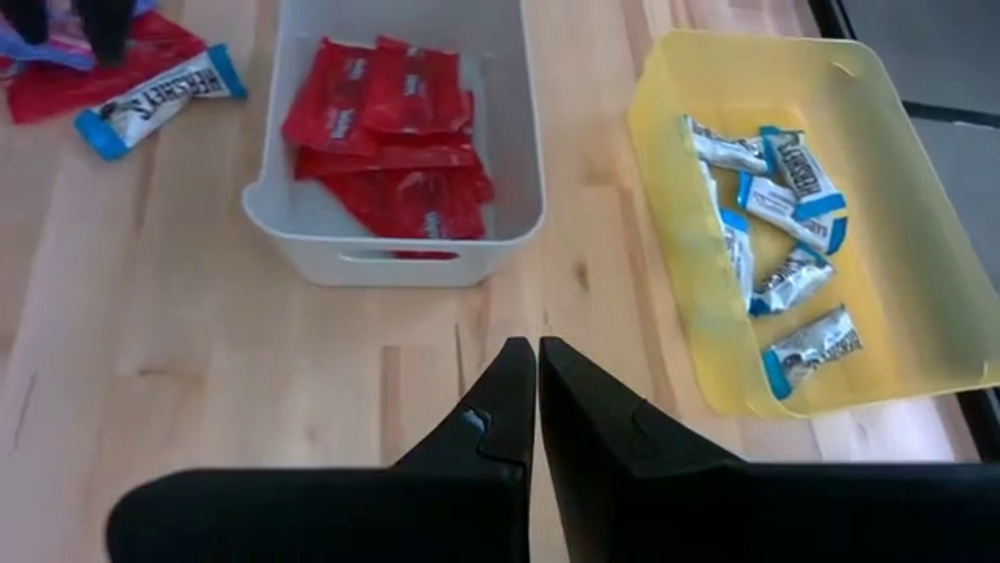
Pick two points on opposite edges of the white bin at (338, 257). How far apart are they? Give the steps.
True span ≈ 14.1 cm
Edges: (264, 143), (539, 143)
Apparent span = 539 − 264 = 275 px
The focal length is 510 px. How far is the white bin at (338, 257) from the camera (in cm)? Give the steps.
Depth = focal length × true span ÷ apparent span = 510 × 14.1 ÷ 275 = 26.1 cm
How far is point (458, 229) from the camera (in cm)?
29.7
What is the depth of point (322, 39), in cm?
33.9
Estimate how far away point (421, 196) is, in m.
0.303
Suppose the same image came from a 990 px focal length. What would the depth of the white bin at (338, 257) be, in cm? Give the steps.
Depth = focal length × true span ÷ apparent span = 990 × 14.1 ÷ 275 = 50.8 cm
